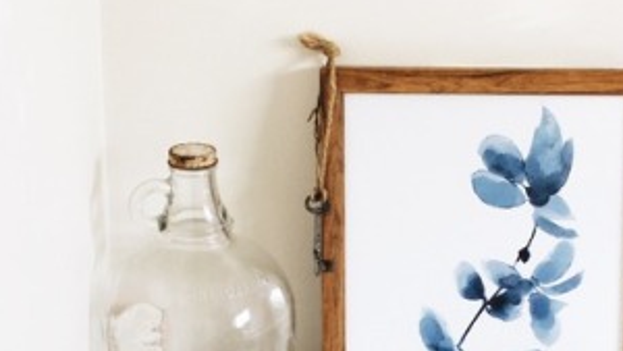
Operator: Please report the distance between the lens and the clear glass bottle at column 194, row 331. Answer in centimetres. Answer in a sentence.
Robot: The estimated depth of the clear glass bottle at column 194, row 331 from the camera is 193.7cm.
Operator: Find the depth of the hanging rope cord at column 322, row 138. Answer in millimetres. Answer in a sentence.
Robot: The distance between the lens and the hanging rope cord at column 322, row 138 is 1903mm.
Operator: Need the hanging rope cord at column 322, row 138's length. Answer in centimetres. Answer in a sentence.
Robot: Physically, the hanging rope cord at column 322, row 138 is about 20.2cm in length.
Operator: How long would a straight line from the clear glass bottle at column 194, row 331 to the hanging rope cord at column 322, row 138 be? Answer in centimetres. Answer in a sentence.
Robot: A straight line from the clear glass bottle at column 194, row 331 to the hanging rope cord at column 322, row 138 would be 20.3cm long.
